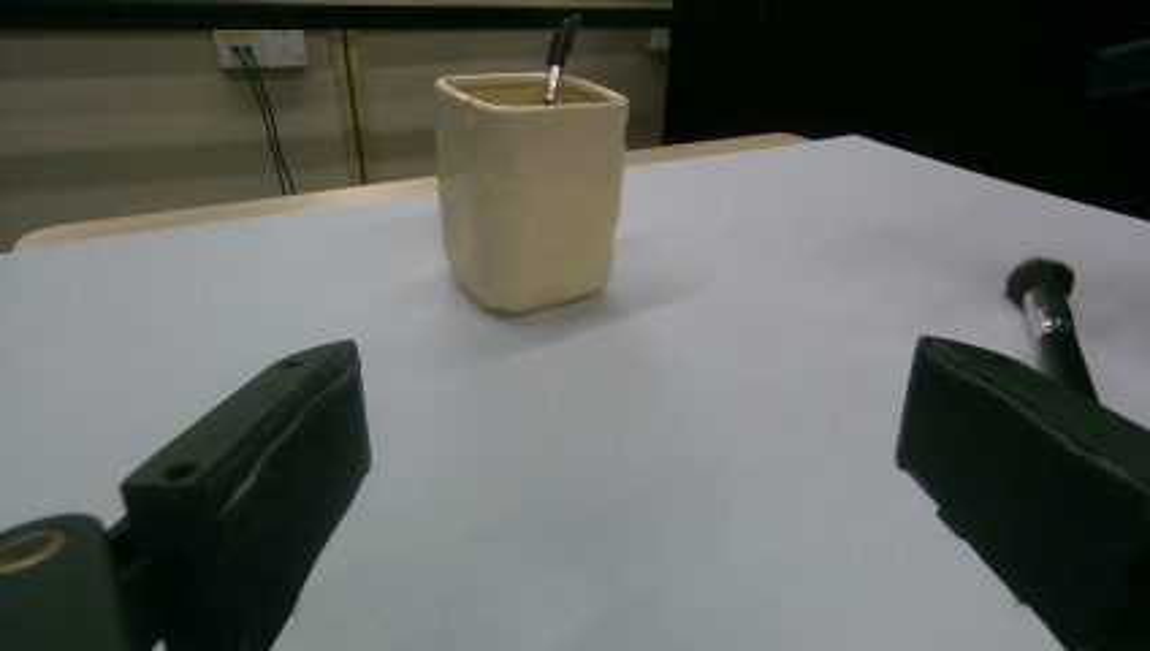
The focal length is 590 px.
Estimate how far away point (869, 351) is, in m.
0.310
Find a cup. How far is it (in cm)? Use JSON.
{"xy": [535, 191], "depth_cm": 27.7}
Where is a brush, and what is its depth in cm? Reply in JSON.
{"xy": [1048, 318], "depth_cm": 32.0}
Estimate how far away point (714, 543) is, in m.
0.201
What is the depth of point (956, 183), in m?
0.565
